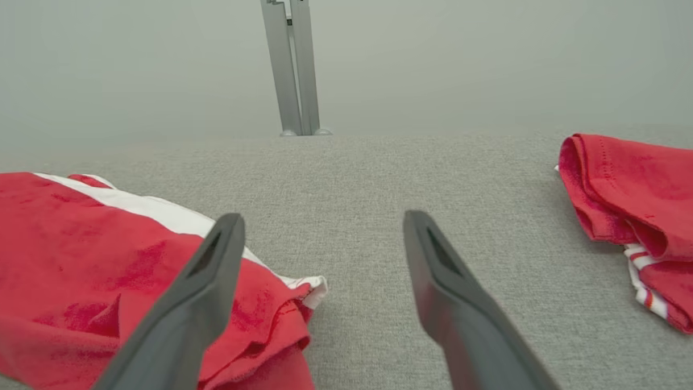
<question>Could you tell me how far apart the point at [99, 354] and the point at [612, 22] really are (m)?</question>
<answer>About 0.787 metres apart.</answer>
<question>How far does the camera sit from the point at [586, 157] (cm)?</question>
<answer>Approximately 30.1 centimetres.</answer>
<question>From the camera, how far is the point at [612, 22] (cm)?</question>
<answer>I'd say 64.5 centimetres.</answer>
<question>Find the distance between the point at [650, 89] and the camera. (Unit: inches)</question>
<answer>27.6 inches.</answer>
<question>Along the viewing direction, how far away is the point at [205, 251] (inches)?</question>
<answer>3.6 inches.</answer>
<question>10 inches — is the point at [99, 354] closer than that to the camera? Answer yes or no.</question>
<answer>Yes.</answer>
